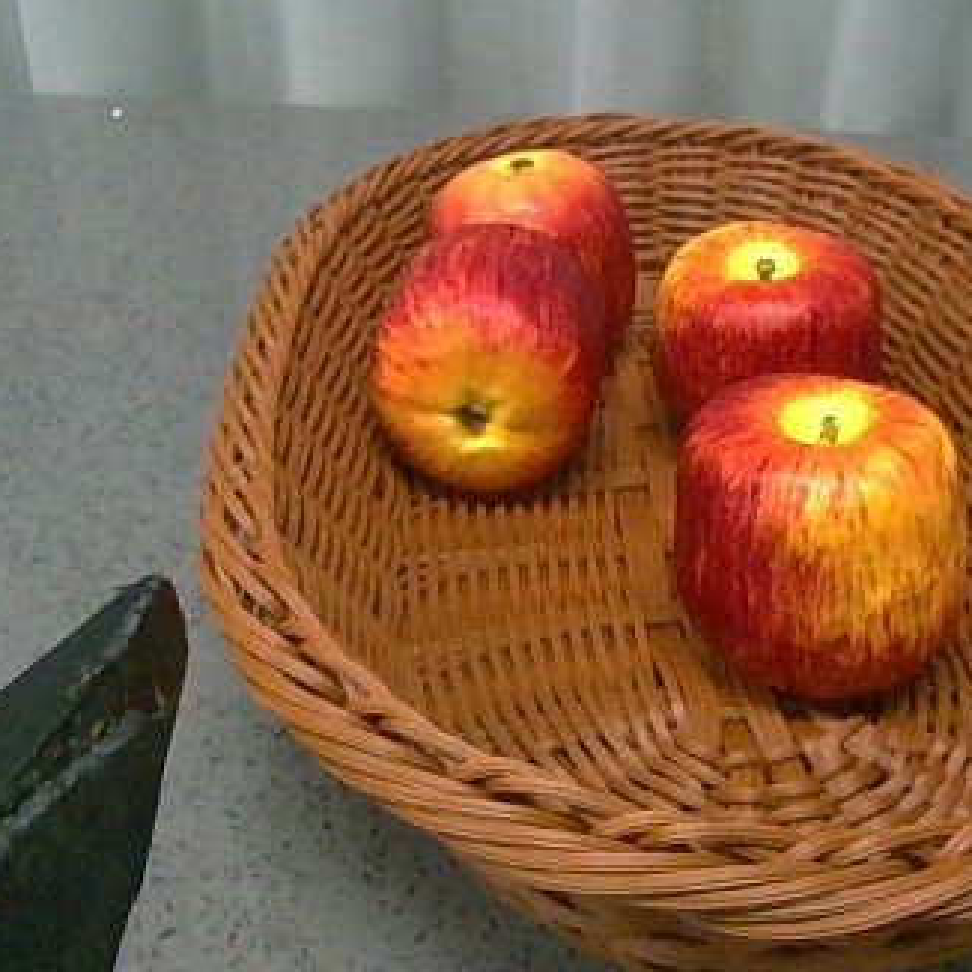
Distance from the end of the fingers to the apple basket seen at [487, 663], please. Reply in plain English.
The gap from the gripper tips to the apple basket seen at [487, 663] is around 194 mm.

